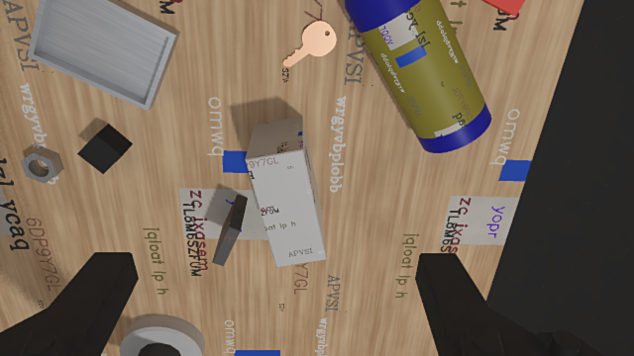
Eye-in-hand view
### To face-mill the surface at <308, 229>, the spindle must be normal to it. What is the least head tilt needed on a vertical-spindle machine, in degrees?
0°

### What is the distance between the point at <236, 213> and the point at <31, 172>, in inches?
7.0 inches

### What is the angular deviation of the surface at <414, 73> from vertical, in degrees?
69°

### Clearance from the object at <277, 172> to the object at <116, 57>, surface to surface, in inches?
3.2 inches

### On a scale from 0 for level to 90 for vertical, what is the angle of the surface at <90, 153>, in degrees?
0°

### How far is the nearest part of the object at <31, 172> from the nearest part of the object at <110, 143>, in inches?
1.3 inches

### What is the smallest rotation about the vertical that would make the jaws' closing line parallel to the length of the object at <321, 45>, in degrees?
36°

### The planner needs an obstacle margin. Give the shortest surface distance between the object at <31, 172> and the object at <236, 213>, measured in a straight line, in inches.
5.8 inches

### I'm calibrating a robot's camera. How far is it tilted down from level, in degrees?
62°

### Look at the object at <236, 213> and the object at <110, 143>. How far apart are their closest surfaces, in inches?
3.9 inches

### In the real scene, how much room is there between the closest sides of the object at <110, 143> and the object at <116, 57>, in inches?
1.3 inches

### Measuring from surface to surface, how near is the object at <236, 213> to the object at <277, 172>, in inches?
0.9 inches

